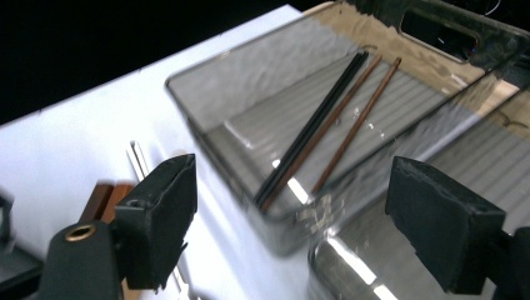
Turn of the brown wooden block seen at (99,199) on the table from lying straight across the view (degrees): 85
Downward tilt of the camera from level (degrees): 53
